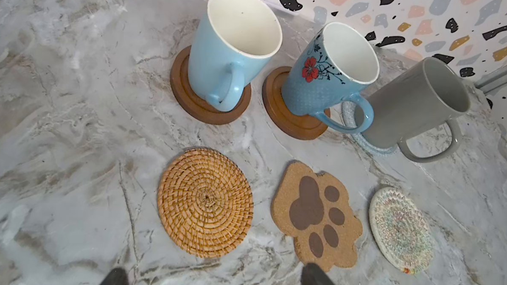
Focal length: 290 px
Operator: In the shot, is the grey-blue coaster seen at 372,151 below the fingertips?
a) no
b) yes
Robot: a) no
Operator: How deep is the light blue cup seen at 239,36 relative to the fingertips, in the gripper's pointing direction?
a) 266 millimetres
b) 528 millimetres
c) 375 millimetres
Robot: a) 266 millimetres
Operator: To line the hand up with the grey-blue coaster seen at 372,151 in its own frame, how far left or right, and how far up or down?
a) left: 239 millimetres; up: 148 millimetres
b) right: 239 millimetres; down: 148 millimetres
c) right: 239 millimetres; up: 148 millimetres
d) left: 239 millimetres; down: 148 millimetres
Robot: b) right: 239 millimetres; down: 148 millimetres
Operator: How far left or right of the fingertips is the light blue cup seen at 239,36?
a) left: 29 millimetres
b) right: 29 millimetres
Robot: b) right: 29 millimetres
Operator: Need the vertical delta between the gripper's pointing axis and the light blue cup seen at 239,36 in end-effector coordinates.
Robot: Up: 19 millimetres.
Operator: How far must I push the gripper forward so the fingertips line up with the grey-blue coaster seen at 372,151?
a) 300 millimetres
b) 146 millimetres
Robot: a) 300 millimetres
